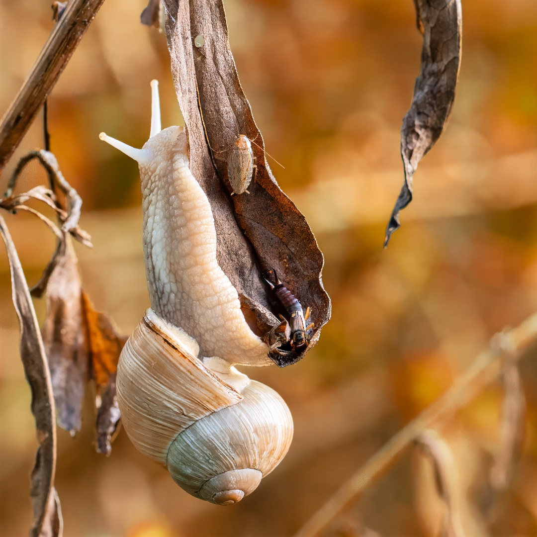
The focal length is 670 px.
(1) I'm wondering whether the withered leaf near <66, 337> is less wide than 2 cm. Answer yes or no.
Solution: yes
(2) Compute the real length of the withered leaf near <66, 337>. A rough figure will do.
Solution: 4 cm
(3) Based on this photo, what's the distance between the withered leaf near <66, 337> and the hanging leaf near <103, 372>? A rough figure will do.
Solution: 1 cm
